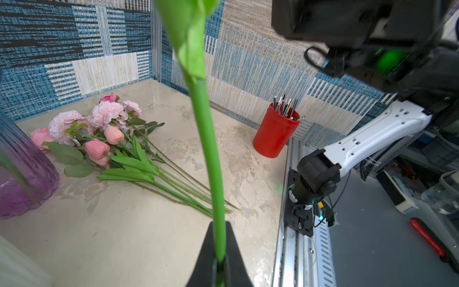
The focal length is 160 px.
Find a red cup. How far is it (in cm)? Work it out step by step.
Location: (276, 129)
Edge pixels: (259, 153), (283, 116)
Apparent span = sqrt((283 - 259)^2 + (153 - 116)^2) = 44 px
Actual span ≈ 15.1 cm
Depth = focal length * actual span / apparent span = 160 * 15.1 / 44 = 54.9 cm
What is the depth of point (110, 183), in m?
0.368
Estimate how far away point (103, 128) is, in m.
0.409
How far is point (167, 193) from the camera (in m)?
0.388
